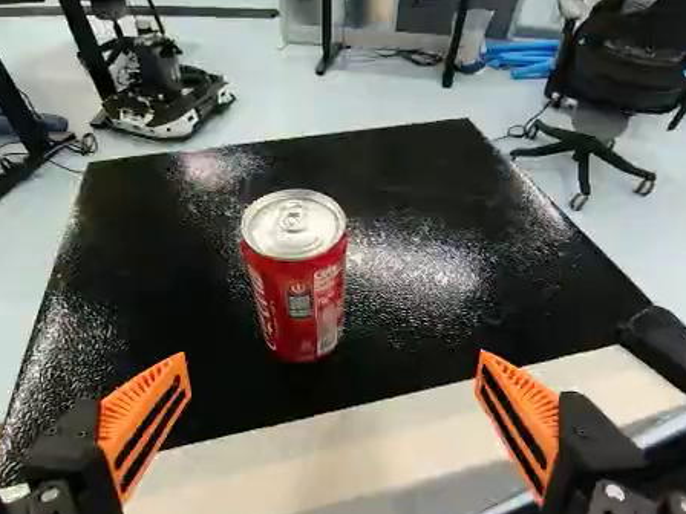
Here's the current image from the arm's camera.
How much jaw opening does the can require? Measure in cm. Roughly is fine. Reply in plain English. About 5 centimeters, judging by the image.
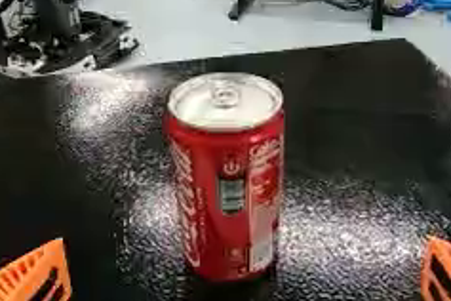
How much jaw opening does the red soda can require? Measure in cm. Roughly is fine. Reply in plain English. About 5 centimeters, judging by the image.
